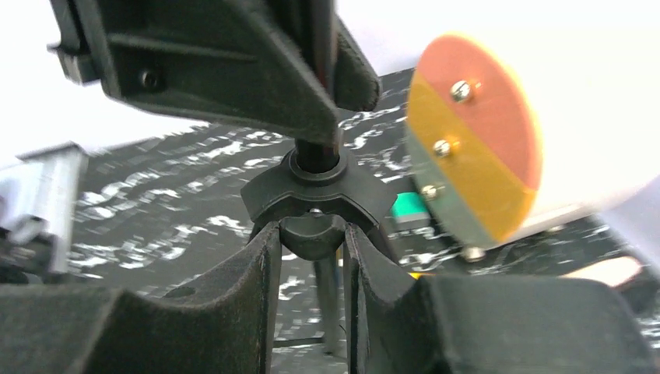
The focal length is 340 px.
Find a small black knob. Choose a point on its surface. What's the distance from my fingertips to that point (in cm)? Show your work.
Where the fingertips would meet: pixel (312, 230), depth ~ 14.9 cm
Small black knob: pixel (313, 234), depth ~ 13.4 cm
Forward = object depth - fingertip depth = 13.4 - 14.9 = -1.5 cm
Right of the fingertips ~ 0.1 cm
Down from the fingertips ~ 0.0 cm
Total distance = sqrt(forward**2 + right**2 + down**2) = sqrt((-1.5)**2 + 0.1**2 + 0.0**2) = 1.5 cm
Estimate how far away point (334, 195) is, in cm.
14.3
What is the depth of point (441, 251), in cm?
45.0
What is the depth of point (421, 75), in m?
0.41
